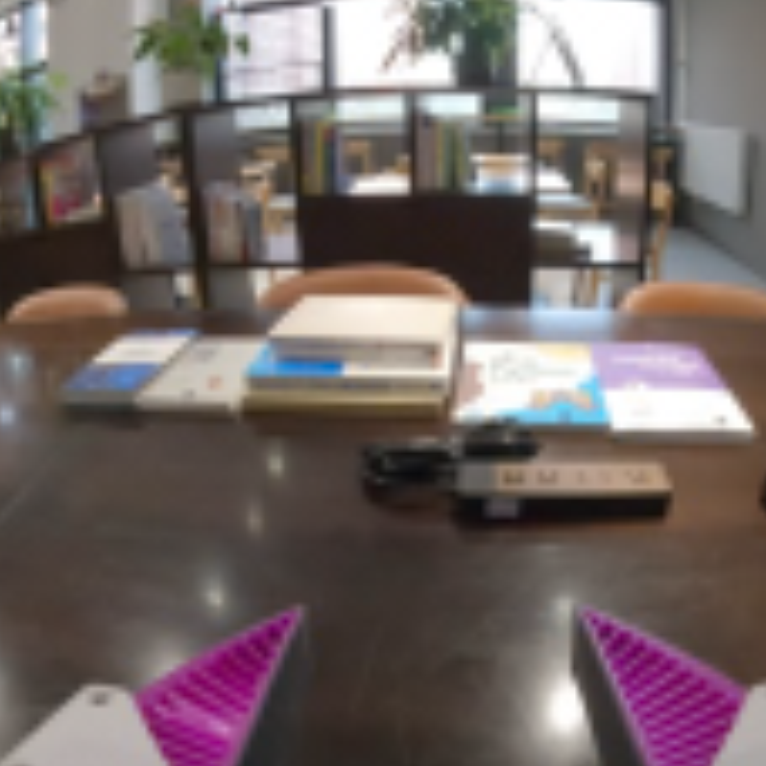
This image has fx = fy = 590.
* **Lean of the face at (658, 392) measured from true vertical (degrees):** 89 degrees
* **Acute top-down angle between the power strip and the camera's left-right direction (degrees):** 6 degrees
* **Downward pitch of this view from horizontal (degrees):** 27 degrees
